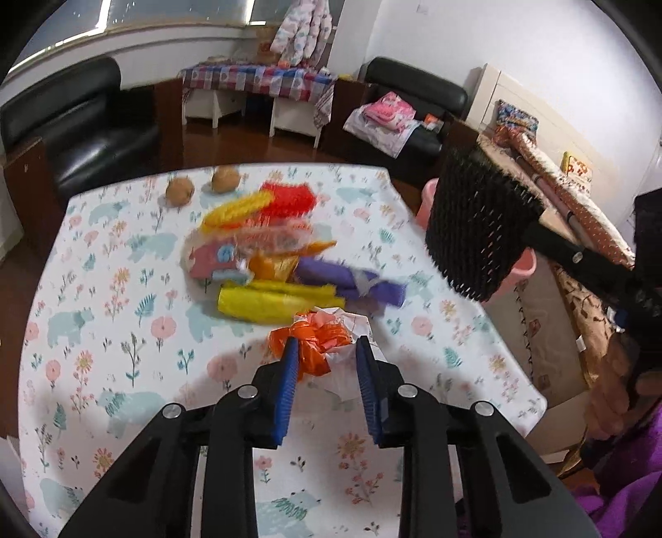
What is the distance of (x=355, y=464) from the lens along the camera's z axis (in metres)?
0.142

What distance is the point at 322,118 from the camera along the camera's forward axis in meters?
1.362

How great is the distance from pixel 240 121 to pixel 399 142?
4.514ft

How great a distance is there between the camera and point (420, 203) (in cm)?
137.5

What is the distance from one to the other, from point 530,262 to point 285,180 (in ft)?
1.306

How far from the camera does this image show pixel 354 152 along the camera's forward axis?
58.23 inches

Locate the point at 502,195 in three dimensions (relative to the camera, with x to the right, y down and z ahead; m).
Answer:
(0.102, -0.050, 0.118)

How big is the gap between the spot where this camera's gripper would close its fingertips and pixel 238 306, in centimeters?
8.8

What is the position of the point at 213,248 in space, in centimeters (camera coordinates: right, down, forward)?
(-9.1, -2.5, 18.6)

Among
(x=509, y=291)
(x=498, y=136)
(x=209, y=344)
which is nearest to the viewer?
(x=209, y=344)

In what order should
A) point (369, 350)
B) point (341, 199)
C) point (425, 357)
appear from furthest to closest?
1. point (341, 199)
2. point (425, 357)
3. point (369, 350)

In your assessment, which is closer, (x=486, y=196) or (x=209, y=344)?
(x=486, y=196)

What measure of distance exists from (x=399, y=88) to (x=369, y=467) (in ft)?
6.813

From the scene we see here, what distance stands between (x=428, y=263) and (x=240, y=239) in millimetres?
212

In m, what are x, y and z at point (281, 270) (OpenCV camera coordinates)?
(-0.040, -0.009, 0.215)

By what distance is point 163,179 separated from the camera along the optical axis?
0.905 feet

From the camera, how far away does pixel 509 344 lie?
0.578m

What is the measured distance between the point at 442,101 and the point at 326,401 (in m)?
2.062

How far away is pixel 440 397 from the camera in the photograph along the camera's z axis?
0.608 ft

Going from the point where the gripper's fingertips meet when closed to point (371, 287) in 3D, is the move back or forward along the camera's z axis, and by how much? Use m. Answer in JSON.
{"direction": "forward", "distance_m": 0.085}

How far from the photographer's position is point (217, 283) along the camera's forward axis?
21.2cm

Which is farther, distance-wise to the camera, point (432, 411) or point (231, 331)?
point (231, 331)

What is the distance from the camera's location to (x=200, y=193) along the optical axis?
0.283 meters

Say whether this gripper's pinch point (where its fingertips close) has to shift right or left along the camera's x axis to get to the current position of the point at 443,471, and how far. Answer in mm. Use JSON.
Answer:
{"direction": "right", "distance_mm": 28}

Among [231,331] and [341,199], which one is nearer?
[231,331]

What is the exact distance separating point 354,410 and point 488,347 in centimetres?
16.2

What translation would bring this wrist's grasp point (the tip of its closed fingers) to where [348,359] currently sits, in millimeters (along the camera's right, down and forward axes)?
(10, 6, -3)
